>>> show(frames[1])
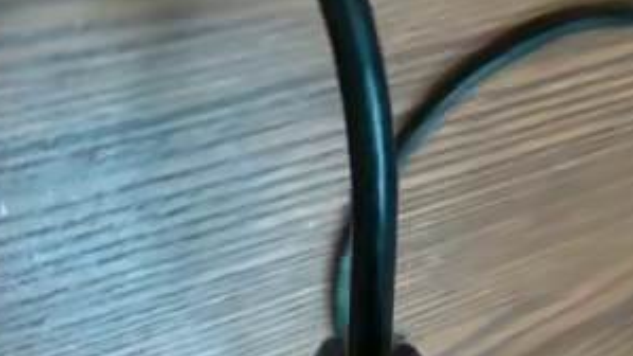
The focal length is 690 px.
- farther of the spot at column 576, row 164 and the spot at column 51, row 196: the spot at column 576, row 164
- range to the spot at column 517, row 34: 5.6 inches
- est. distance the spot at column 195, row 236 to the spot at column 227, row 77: 1.4 inches
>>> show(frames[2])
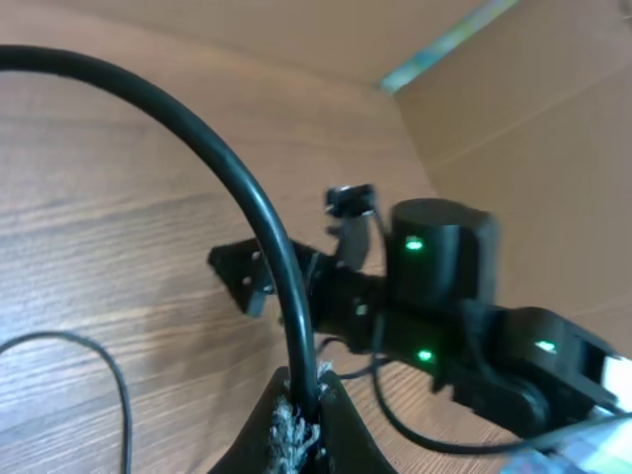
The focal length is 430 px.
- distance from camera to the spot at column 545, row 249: 33.4 inches
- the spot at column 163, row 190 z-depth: 19.6 inches
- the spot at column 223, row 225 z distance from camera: 21.1 inches
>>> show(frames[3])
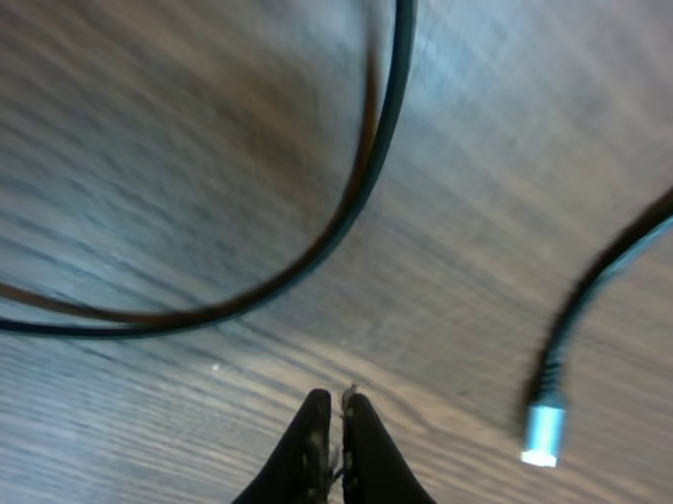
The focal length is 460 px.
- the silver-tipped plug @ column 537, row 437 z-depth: 6.0 inches
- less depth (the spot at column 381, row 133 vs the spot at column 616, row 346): the spot at column 381, row 133
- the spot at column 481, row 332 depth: 5.1 inches
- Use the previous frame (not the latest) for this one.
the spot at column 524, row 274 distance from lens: 34.5 inches
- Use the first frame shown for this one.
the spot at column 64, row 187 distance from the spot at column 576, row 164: 4.8 inches
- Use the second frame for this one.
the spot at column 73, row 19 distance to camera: 19.6 inches
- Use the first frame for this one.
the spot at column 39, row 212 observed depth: 4.9 inches
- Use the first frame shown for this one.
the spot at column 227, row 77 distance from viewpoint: 4.9 inches
